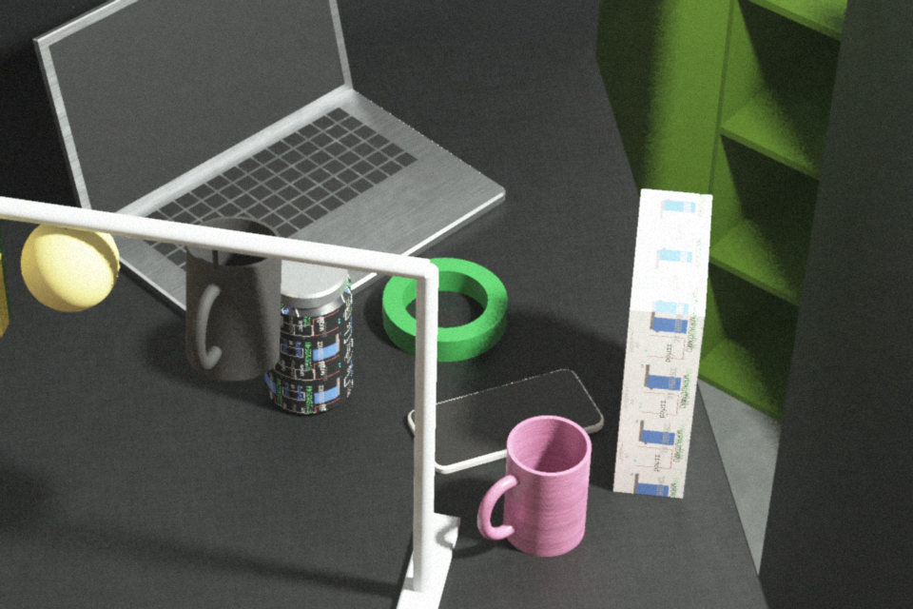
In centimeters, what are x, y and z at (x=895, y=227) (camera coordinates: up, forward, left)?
(7.7, 245.0, -44.0)

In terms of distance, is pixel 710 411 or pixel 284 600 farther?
pixel 710 411

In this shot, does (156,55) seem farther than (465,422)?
Yes

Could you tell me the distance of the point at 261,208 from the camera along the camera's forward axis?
2.262 metres

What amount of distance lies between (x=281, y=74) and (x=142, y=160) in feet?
0.569

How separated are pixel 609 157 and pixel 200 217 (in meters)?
0.400

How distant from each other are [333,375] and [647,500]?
0.283 meters

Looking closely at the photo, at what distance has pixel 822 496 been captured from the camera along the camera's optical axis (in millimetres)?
2811

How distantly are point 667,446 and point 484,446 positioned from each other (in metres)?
0.162

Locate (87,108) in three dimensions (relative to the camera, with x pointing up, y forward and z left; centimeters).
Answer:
(17.5, 218.3, 33.0)

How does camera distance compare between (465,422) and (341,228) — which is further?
(341,228)

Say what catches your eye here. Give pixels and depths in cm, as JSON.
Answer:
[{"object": "box", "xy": [663, 343], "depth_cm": 190.4}, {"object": "phone", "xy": [498, 411], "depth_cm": 207.7}]

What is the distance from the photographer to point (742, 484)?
3331 mm

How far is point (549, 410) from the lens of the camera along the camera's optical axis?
2079 millimetres

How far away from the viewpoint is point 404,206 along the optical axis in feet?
7.449

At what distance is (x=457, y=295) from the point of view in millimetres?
2198

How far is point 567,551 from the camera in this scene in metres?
1.971

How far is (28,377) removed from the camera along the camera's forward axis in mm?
2108
